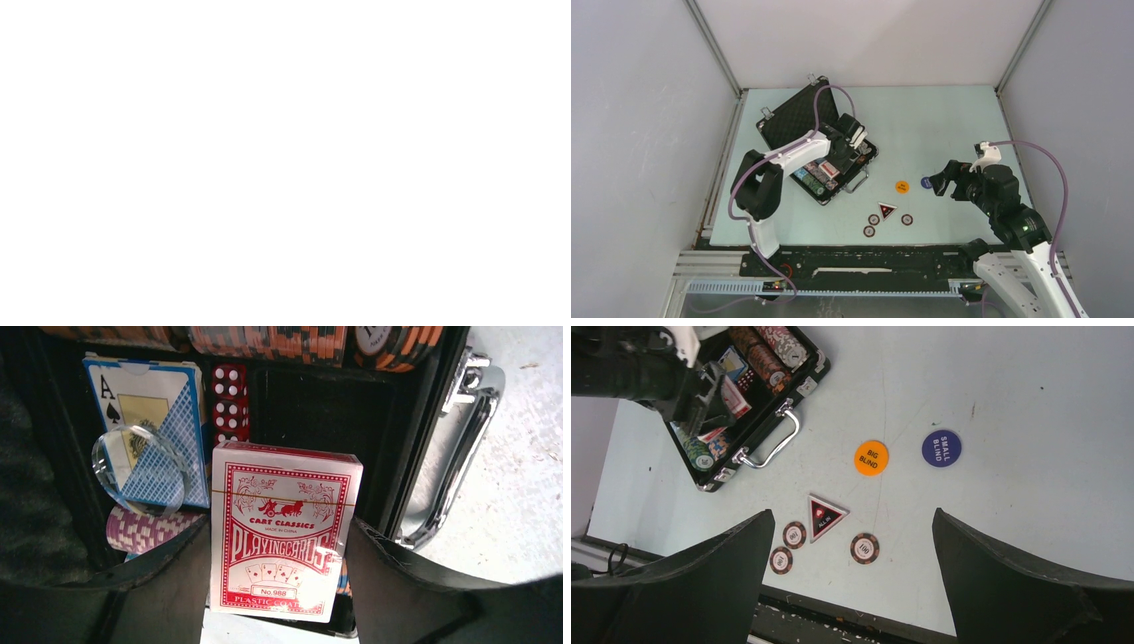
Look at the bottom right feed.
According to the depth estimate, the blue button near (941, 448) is 36 cm from the camera.
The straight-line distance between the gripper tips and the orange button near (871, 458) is 25 cm.
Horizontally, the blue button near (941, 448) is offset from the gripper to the right.
